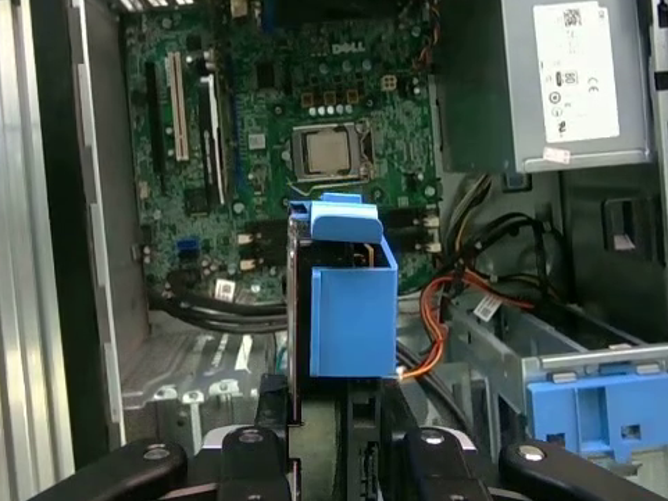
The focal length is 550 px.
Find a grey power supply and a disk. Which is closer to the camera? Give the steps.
Grey power supply: pixel (571, 63), depth ≈ 31.0 cm
Disk: pixel (347, 300), depth ≈ 12.3 cm
Comparison: 12.3 < 31.0
Answer: disk
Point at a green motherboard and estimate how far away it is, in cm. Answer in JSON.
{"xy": [300, 90], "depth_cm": 44.7}
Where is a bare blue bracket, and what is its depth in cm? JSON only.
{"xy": [604, 403], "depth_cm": 30.1}
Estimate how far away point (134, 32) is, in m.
0.443
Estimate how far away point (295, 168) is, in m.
0.443
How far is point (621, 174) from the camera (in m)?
0.354
